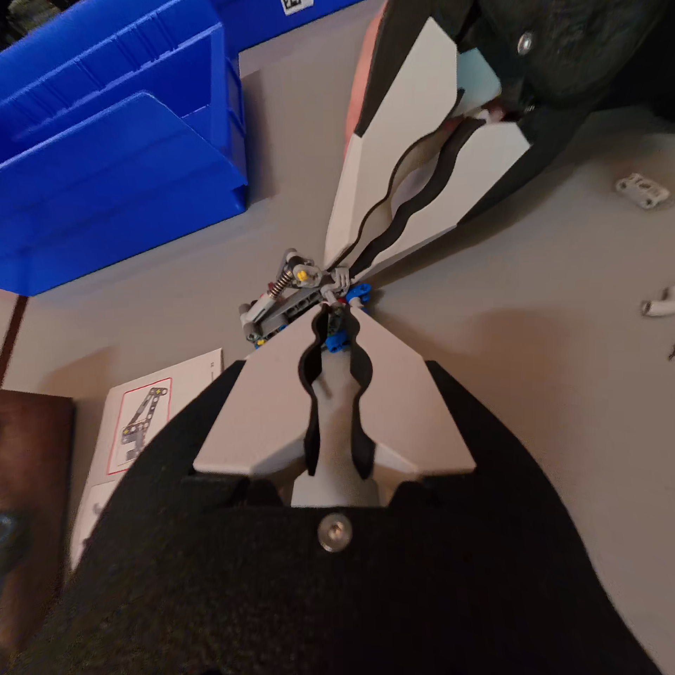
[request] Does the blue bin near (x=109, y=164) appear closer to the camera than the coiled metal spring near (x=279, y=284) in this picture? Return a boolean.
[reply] false
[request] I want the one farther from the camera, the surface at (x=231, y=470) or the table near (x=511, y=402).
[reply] the table near (x=511, y=402)
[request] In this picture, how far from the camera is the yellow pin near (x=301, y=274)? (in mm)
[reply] 141 millimetres
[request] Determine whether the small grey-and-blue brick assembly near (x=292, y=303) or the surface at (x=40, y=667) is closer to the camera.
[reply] the surface at (x=40, y=667)
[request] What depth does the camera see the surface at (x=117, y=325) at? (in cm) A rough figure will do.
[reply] 25 centimetres
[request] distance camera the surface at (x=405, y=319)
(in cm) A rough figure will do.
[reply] 18 centimetres
